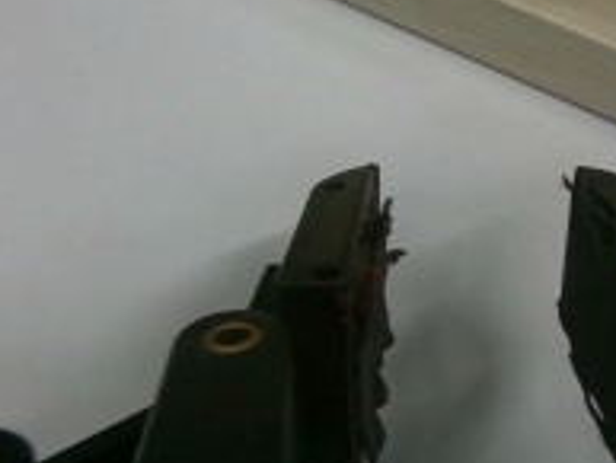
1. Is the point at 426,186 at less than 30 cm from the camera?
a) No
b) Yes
b
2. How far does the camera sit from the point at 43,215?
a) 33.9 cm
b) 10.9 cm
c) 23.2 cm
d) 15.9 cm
d
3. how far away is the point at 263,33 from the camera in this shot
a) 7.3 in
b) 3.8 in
a
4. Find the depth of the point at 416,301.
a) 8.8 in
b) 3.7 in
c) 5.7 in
c
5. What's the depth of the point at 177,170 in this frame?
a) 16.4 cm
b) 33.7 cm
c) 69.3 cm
a
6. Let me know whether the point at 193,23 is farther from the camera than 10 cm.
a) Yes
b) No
a
